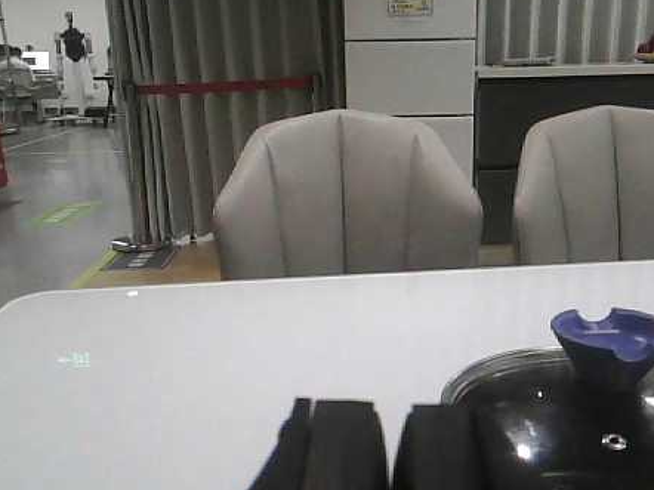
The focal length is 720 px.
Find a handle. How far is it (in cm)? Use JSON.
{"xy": [613, 350], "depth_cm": 34.1}
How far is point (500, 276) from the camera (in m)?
0.917
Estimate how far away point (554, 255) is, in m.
1.357
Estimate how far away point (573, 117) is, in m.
1.435
